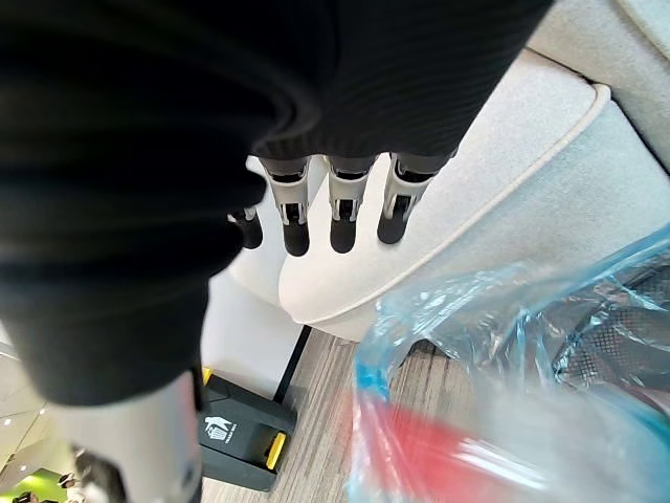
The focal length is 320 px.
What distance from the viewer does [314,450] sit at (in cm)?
85.7

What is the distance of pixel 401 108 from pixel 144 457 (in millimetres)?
85

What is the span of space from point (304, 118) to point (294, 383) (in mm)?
1232

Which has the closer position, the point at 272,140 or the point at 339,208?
the point at 272,140

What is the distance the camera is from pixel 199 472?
73mm

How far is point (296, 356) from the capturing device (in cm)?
144.3

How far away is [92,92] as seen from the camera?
0.039 metres

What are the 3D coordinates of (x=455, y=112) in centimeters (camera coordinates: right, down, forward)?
(2.9, -3.4, 7.1)

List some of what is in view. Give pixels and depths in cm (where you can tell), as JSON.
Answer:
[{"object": "plastic bottle", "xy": [450, 461]}, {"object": "pale cushioned seat", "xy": [492, 210]}, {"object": "small black box", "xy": [242, 434], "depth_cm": 113.9}]

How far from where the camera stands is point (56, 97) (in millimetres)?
38

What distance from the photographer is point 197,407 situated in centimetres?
6.8

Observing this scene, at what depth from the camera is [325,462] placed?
801mm

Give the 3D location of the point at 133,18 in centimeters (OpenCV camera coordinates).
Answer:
(-2.2, -2.8, 3.6)

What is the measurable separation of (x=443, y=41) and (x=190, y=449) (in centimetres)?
9.3

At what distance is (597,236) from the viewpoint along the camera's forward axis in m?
0.249

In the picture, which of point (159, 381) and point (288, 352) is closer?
point (159, 381)

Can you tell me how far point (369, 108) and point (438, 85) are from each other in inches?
0.54
